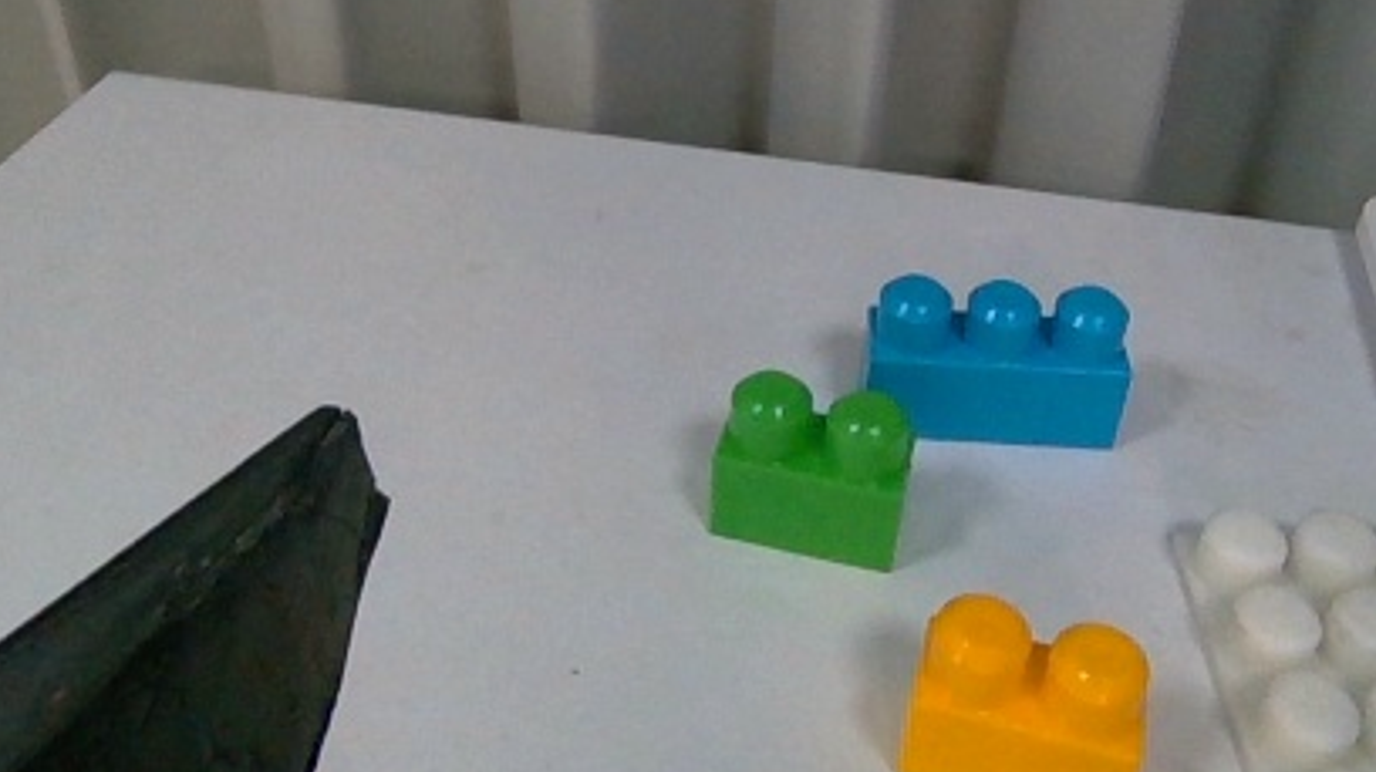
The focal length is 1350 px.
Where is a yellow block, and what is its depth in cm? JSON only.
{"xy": [1026, 713], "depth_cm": 36.3}
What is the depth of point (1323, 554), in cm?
43.7
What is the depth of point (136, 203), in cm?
61.8
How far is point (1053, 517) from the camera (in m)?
0.479
